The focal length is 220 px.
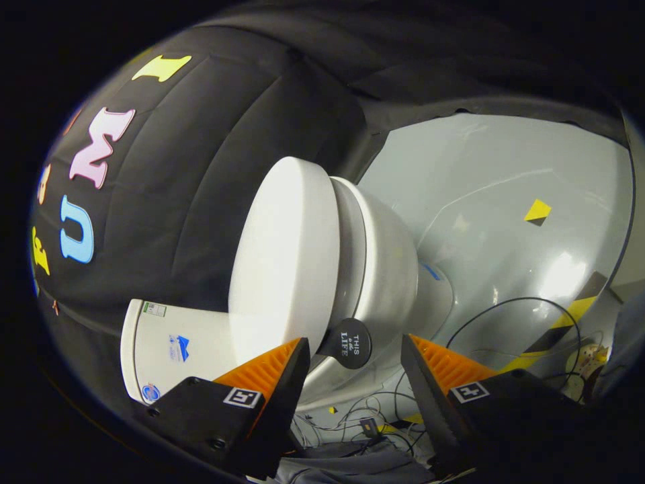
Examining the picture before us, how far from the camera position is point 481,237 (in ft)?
1.211

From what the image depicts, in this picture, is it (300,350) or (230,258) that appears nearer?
(300,350)

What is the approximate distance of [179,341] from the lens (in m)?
0.348

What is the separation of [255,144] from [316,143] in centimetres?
23.8

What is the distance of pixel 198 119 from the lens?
55.1cm

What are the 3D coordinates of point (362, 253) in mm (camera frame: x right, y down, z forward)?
(33, 11, 181)

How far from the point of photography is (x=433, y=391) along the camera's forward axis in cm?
6.3

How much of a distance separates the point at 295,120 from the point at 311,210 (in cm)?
73.8

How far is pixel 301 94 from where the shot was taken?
66.1 cm

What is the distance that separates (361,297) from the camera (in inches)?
6.66

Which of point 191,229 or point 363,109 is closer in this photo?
point 191,229

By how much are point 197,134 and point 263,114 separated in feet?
0.806

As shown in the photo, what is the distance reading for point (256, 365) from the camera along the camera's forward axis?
3.88 inches

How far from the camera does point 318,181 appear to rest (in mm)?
195

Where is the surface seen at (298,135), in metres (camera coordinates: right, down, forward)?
(-0.104, -0.460, 0.742)

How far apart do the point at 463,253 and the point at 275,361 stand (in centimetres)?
43.5

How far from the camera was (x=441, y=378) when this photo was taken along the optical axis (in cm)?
7.1

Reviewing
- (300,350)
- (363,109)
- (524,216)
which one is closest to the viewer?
(300,350)

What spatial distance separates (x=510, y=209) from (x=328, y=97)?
0.801 m

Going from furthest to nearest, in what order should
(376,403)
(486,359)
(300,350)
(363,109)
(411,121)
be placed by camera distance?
(363,109), (411,121), (376,403), (486,359), (300,350)

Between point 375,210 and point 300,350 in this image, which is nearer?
point 300,350

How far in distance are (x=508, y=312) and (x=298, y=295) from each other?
1.223 ft

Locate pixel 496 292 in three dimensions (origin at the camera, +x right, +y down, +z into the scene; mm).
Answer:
(318, 105, 304)
